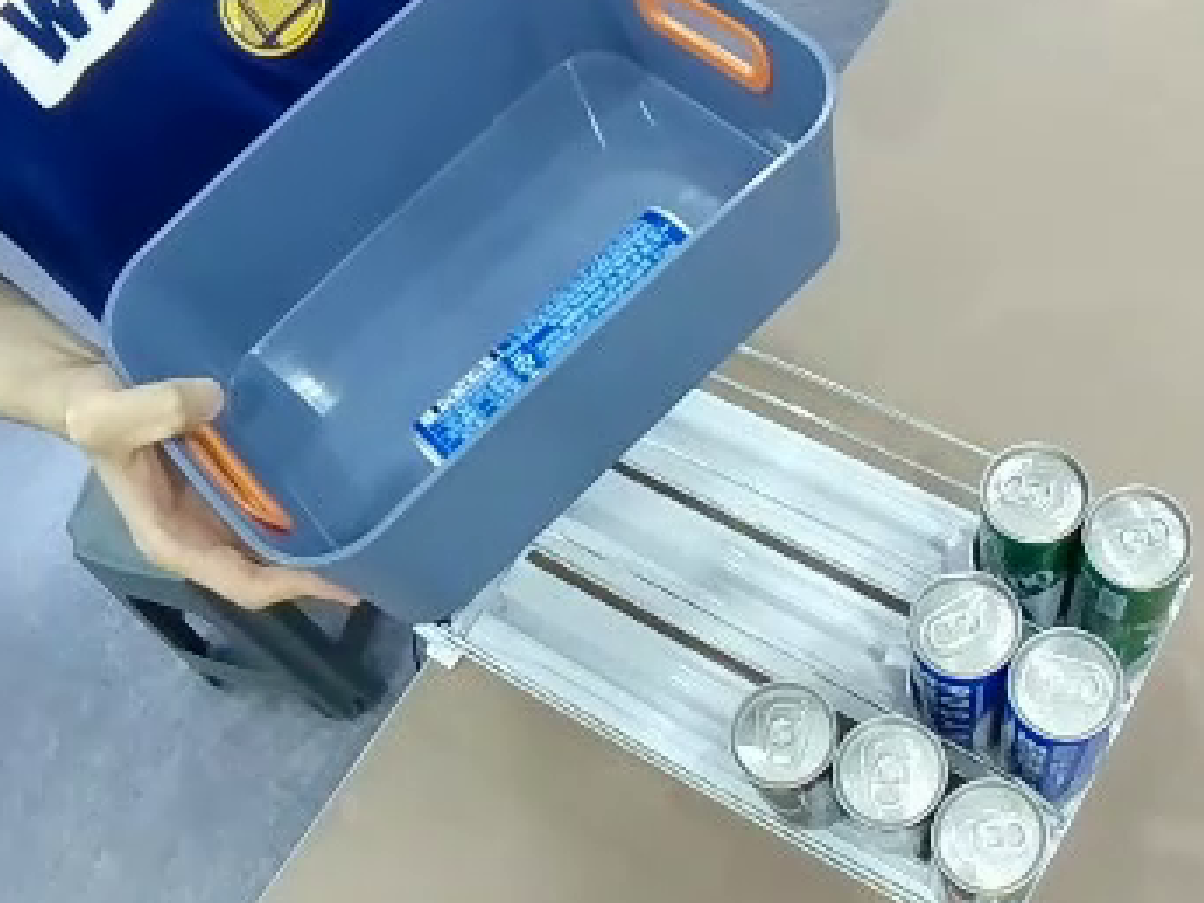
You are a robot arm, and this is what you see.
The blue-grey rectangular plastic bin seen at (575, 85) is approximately 30 centimetres in width.
